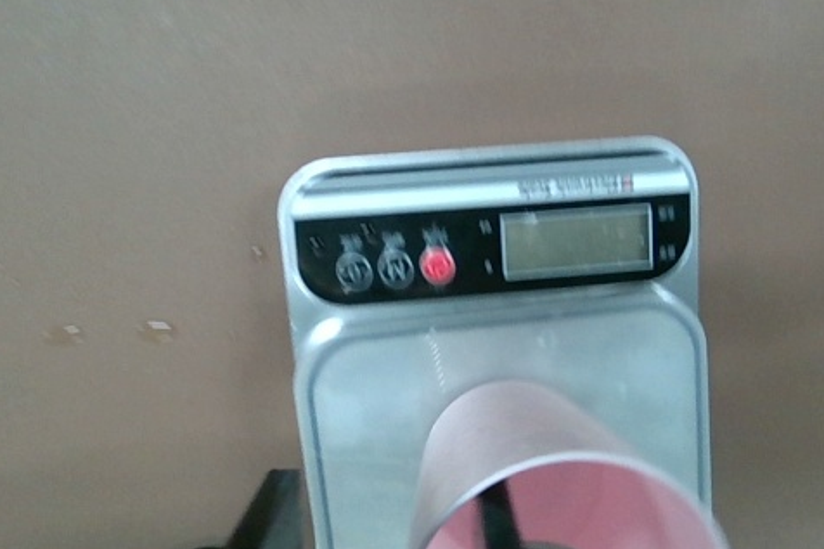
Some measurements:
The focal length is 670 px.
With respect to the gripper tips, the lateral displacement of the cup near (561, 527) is 0.055 m right.
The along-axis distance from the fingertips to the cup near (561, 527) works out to 0.057 m.
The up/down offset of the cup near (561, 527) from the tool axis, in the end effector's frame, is 0.033 m down.
